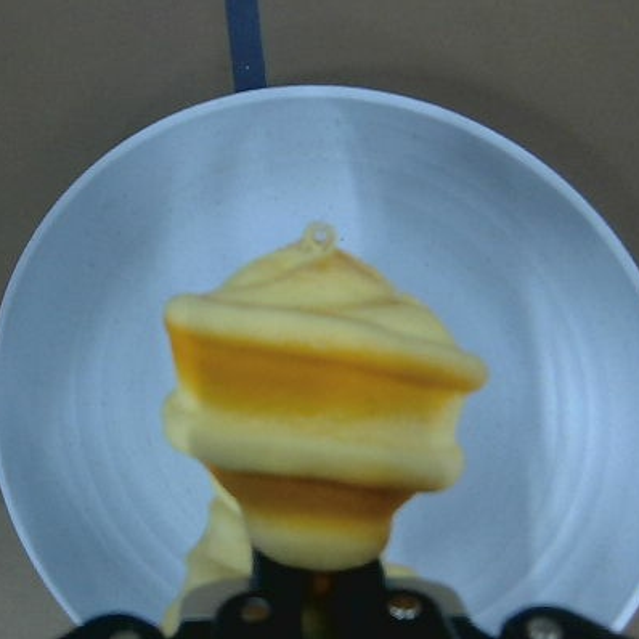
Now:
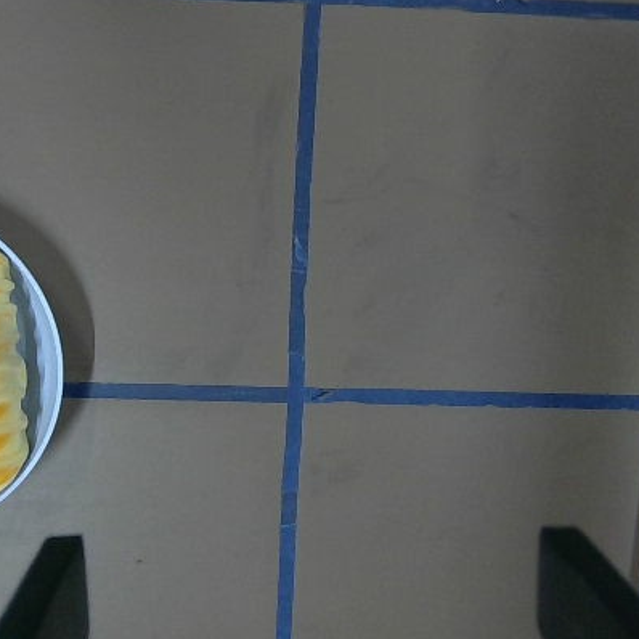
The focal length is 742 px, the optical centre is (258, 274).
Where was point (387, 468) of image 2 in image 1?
out of view
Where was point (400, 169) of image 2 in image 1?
out of view
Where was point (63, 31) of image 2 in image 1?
out of view
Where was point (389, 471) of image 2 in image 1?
out of view
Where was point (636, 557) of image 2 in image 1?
out of view
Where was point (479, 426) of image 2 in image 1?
out of view
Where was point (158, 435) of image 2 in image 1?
out of view
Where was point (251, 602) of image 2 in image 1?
out of view
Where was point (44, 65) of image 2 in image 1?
out of view
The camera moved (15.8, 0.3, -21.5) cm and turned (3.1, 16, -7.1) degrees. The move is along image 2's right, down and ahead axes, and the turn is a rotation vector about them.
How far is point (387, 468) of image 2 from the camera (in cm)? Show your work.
Same point in image 1: out of view, so can't triangulate
Depth ≈ 46.9 cm
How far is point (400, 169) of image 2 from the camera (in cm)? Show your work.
Same point in image 1: out of view, so can't triangulate
Depth ≈ 44.8 cm
